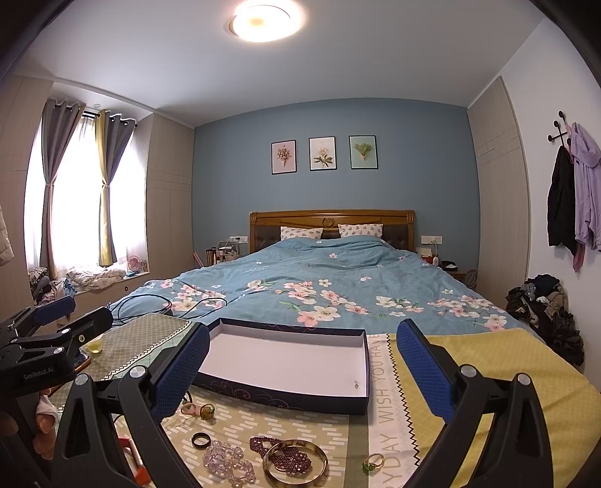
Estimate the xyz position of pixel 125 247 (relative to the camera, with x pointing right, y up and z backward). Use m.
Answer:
(-2.116, 0.150, -2.175)

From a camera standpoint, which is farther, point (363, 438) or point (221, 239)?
point (221, 239)

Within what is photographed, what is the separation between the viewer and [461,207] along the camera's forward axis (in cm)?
208.9

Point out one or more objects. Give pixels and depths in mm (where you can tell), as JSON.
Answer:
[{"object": "shallow dark-blue box", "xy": [278, 394], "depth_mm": 243}, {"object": "amber ring", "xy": [207, 411]}, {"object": "purple bead bracelet", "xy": [260, 446]}, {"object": "black ring", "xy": [200, 440]}, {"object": "green-stone ring", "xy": [373, 462]}, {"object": "translucent bangle", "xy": [321, 464]}]

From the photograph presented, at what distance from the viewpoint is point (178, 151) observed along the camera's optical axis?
2478mm

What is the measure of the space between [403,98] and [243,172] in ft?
7.112

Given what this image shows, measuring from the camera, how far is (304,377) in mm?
313

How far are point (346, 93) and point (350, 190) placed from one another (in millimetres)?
1176

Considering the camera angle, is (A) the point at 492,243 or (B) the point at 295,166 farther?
(B) the point at 295,166

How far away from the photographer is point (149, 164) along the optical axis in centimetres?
205.3

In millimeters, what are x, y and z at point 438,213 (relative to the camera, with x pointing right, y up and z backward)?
(1498, 511, -2175)

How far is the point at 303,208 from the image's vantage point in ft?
8.290

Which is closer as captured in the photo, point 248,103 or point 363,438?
point 363,438

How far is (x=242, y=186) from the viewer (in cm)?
266.5

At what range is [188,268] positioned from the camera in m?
2.846

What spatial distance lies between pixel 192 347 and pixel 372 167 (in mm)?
2559

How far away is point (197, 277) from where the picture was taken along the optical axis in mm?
1300

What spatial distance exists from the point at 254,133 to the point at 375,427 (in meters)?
3.001
